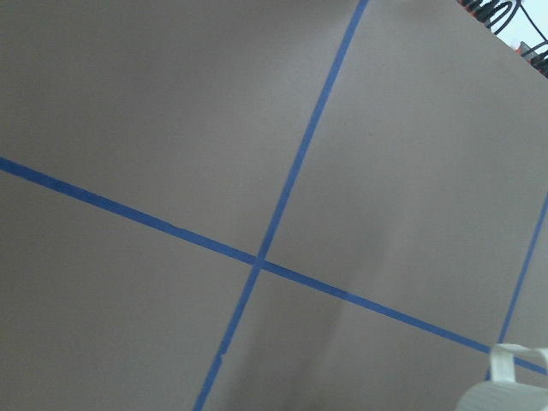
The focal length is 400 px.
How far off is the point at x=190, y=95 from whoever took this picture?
39.7 centimeters
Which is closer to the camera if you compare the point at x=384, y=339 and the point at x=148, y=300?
the point at x=148, y=300
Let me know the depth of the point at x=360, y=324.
49.0 centimeters
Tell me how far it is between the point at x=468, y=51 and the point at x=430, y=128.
12.5 centimeters
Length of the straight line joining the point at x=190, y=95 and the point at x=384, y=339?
37.3 centimeters
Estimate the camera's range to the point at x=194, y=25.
39.5 centimeters
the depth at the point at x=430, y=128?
51.9 centimeters
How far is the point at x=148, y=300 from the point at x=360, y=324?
25.5 centimeters
